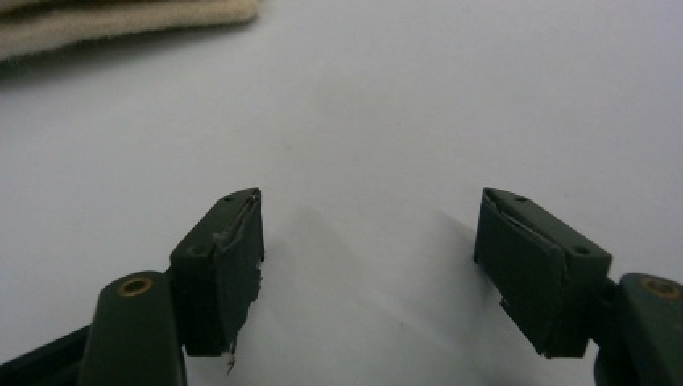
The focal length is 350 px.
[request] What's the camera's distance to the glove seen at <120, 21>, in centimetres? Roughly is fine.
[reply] Somewhere near 14 cm.
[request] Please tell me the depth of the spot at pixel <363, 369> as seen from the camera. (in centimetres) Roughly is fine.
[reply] 9 cm or so.
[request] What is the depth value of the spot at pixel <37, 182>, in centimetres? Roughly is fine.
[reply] Somewhere near 12 cm.
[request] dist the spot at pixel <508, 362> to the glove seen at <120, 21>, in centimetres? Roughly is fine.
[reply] roughly 18 cm
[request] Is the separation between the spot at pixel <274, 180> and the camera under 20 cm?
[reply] yes
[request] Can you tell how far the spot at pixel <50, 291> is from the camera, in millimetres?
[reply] Somewhere near 102 mm.
